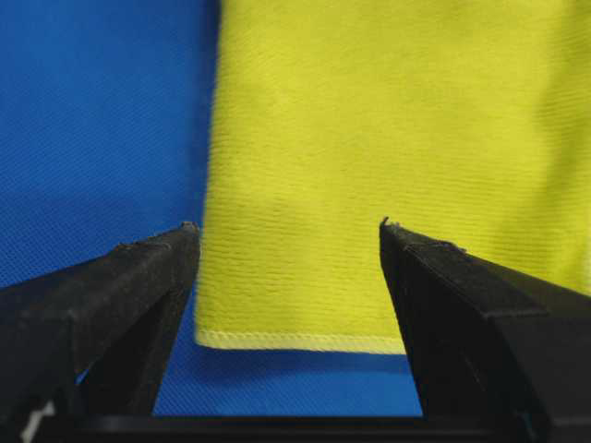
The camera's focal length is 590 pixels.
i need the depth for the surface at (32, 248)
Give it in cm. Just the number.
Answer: 18.9
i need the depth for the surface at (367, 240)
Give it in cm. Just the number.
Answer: 19.5
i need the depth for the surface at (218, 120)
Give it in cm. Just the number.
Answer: 19.7
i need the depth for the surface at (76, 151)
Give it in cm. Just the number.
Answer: 19.4
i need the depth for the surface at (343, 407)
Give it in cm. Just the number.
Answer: 19.3
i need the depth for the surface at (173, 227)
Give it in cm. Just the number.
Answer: 19.4
